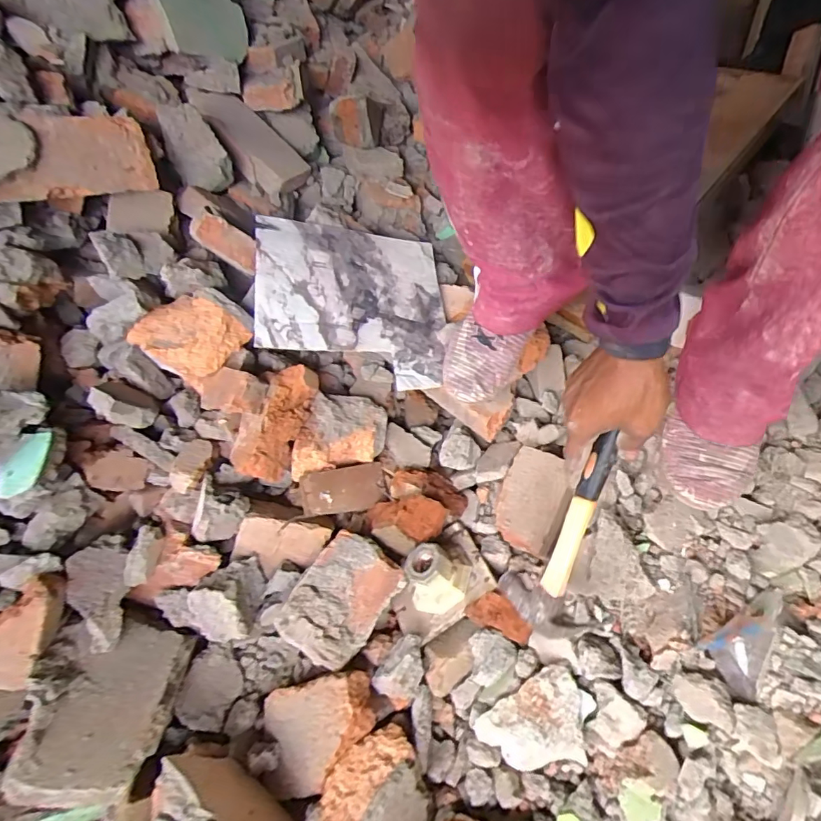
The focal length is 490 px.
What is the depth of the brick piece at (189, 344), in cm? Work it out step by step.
Endpoints: (150, 310), (223, 366)
Physical size ≈ 13.0 cm
Apparent size = sqrt((223 - 150)^2 + (366 - 310)^2) = 92 px
Depth = focal length * physical size / apparent size = 490 * 13.0 / 92 = 69.2 cm
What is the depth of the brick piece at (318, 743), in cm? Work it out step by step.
Endpoints: (318, 677), (318, 794)
Physical size ≈ 12.8 cm
Apparent size = 794 - 677 = 117 px
Depth = focal length * physical size / apparent size = 490 * 12.8 / 117 = 53.6 cm
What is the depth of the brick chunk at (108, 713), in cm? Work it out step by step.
Endpoints: (129, 618), (74, 808)
Physical size ≈ 20.7 cm
Apparent size = sqrt((129 - 74)^2 + (808 - 618)^2) = 198 px
Depth = focal length * physical size / apparent size = 490 * 20.7 / 198 = 51.2 cm
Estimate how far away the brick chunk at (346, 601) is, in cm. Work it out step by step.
Endpoints: (379, 547), (303, 655)
Physical size ≈ 16.2 cm
Apparent size = sqrt((379 - 303)^2 + (655 - 547)^2) = 132 px
Depth = focal length * physical size / apparent size = 490 * 16.2 / 132 = 60.1 cm
